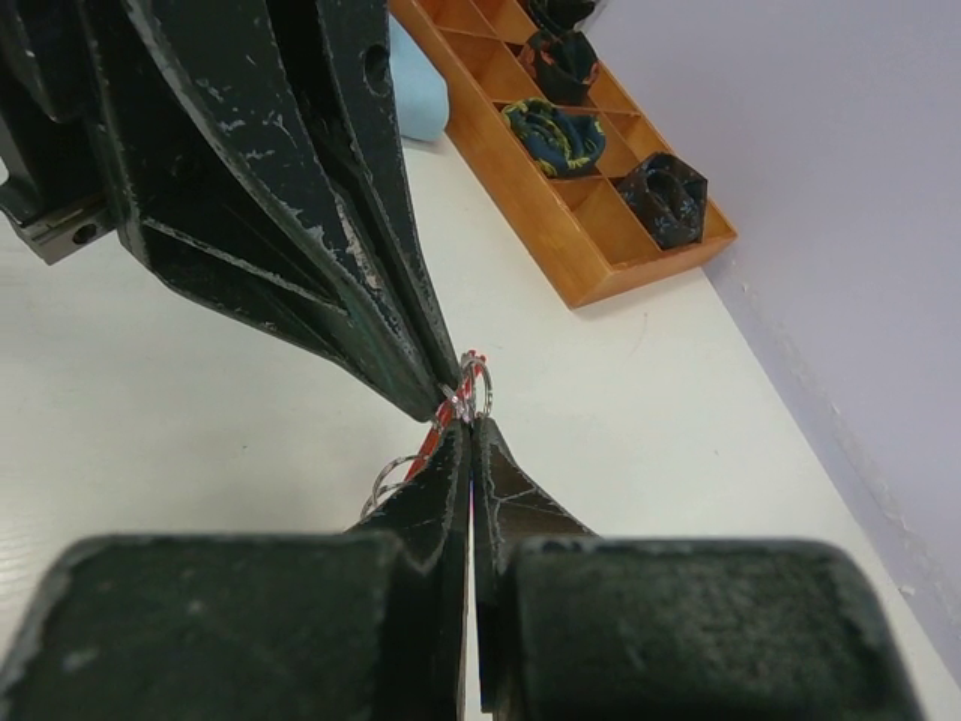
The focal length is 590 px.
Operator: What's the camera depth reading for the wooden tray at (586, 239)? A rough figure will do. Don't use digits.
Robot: Forty-three centimetres.
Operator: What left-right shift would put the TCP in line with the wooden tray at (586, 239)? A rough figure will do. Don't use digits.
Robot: Eight centimetres right.
